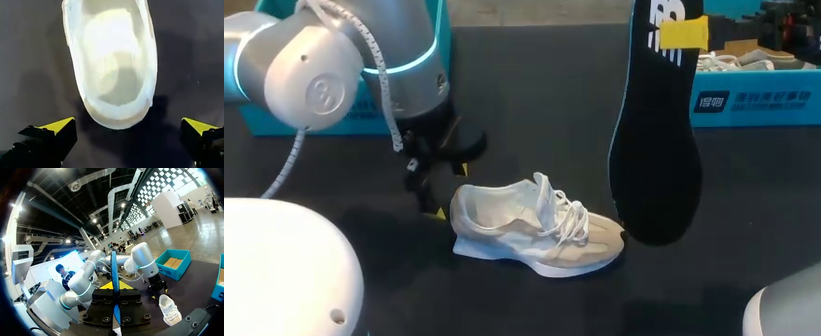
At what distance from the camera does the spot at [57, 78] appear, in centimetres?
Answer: 23.3cm
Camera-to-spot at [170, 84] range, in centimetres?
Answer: 21.9cm
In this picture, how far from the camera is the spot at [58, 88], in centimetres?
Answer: 23.2cm
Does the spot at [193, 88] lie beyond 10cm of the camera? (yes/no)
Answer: yes
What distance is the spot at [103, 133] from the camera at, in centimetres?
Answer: 22.5cm
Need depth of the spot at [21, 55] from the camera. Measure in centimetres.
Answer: 24.0cm
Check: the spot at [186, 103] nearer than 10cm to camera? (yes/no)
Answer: no
